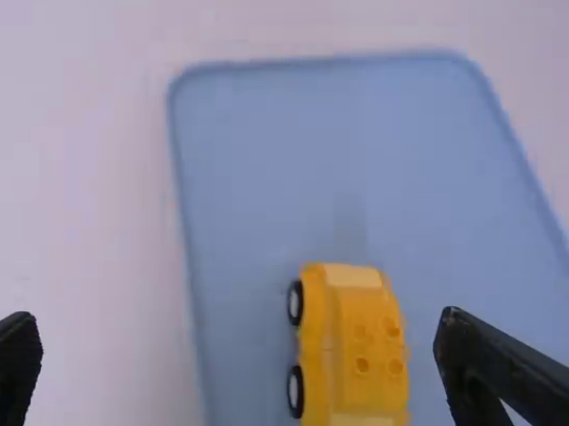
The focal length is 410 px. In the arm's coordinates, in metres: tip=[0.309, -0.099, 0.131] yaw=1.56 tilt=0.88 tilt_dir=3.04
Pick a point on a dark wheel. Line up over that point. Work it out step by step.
Dark wheel: pixel (293, 382)
Where the gripper would land: (207, 353)
Error right in the picture ≈ 0.049 m
Error up in the picture ≈ -0.015 m
Picture right, in the arm's axes = (cos(yaw), sin(yaw)) = (cos(1.56), sin(1.56)) = (0.011, 1.000)
Picture up, in the arm's axes = (-sin(yaw), cos(yaw)) = (-1.000, 0.011)
Move = error right × picture right + error up × picture up = 0.049 × (0.011, 1.000) + (-0.015) × (-1.000, 0.011) = (0.016, 0.049) m
Target = tip + move = (0.309, -0.099) + (0.016, 0.049) = (0.325, -0.050) m
Distance to move = √(0.016² + 0.049²) = 0.052 m
Already lined up (within 0.02 m)? 0.052 ≥ 0.02, so no
